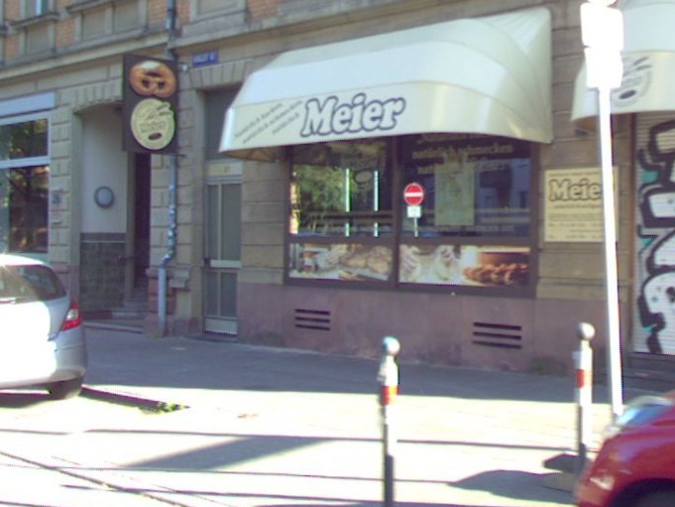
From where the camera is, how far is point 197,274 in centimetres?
1524

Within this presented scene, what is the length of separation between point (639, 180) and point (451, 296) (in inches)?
103

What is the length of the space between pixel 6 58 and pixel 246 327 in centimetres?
888

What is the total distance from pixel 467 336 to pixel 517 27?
3.38 m

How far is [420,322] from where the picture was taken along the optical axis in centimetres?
1166

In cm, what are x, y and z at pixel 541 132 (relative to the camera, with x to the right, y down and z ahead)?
(216, -124, 1022)

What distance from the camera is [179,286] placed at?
49.6 feet

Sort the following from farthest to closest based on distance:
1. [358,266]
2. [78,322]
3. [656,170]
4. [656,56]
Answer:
1. [358,266]
2. [78,322]
3. [656,170]
4. [656,56]

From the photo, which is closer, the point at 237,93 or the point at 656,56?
the point at 656,56

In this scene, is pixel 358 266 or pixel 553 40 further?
pixel 358 266

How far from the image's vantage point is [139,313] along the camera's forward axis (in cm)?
1848

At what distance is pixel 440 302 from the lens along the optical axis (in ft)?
37.5

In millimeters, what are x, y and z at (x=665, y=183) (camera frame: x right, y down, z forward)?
(3276, -685, 9586)

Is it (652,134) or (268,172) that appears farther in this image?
(268,172)

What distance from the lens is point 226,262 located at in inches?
588

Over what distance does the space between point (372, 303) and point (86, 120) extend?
27.0ft

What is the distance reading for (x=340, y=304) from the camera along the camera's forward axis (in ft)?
41.5

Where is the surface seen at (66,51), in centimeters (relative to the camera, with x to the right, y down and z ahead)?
(-470, -346, 1779)

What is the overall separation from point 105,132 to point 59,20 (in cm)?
207

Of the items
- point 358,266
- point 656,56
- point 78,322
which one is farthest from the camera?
point 358,266

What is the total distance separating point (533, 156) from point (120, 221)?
400 inches

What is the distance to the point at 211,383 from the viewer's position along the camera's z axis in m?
11.0

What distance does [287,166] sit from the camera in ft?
43.8
